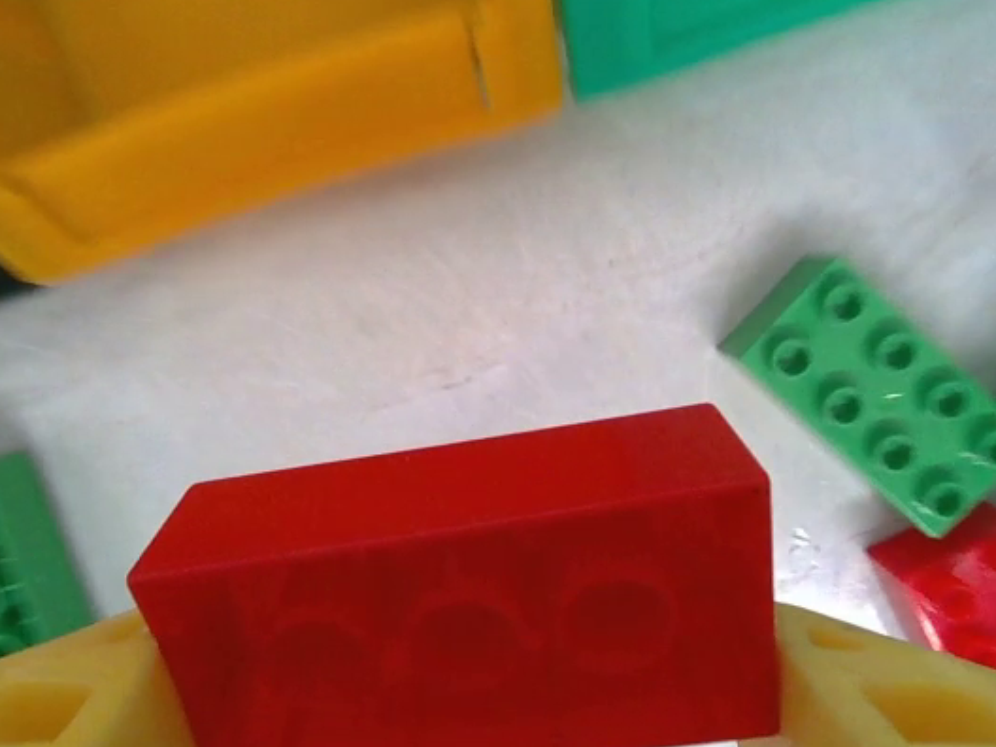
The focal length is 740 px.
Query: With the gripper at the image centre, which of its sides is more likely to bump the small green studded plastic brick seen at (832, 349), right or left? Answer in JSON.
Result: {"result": "right"}
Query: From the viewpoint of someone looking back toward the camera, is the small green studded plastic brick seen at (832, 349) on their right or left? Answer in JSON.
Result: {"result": "left"}
